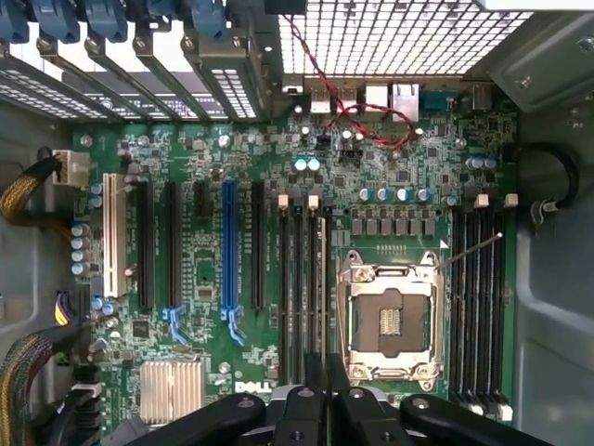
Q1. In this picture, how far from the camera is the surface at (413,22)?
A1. 15.5 cm.

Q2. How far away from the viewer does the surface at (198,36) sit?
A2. 15.2 cm.

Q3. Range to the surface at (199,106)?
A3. 23.1 cm.

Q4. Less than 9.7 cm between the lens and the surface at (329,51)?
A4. Nope.

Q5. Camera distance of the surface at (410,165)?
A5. 26.5 cm.

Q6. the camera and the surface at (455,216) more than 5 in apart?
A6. Yep.

